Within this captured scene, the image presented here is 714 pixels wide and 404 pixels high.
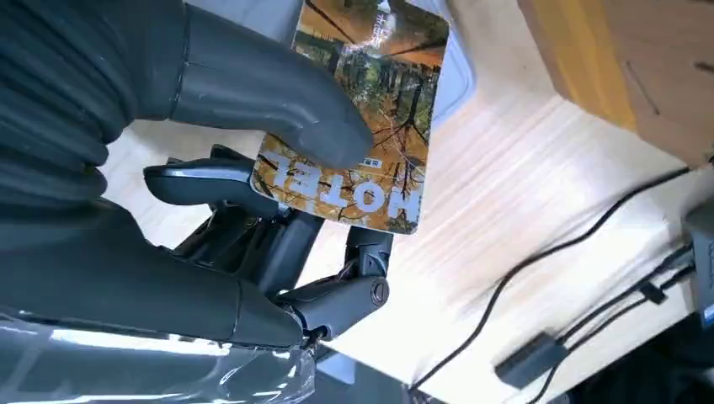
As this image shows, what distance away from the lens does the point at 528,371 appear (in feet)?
1.286

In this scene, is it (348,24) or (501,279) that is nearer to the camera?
(348,24)

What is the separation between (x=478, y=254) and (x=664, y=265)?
0.217 m

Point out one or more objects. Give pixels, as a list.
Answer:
- hotel card (389, 122)

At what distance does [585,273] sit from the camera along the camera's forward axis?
345 mm

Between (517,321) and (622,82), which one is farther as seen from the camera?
(517,321)

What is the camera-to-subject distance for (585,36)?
0.494 feet

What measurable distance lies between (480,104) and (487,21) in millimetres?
44

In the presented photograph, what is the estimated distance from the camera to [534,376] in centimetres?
39.9

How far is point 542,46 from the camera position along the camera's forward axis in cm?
19.0

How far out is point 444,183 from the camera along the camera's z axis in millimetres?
233

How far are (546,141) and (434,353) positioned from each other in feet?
0.729

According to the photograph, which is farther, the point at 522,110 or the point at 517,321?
the point at 517,321

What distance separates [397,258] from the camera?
0.852ft

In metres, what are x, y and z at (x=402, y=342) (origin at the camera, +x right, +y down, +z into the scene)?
(0.040, 0.123, 0.322)

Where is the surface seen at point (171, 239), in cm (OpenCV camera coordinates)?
(-11.2, 2.1, 21.8)

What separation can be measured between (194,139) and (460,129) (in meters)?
0.149

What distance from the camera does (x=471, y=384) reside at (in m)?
0.410
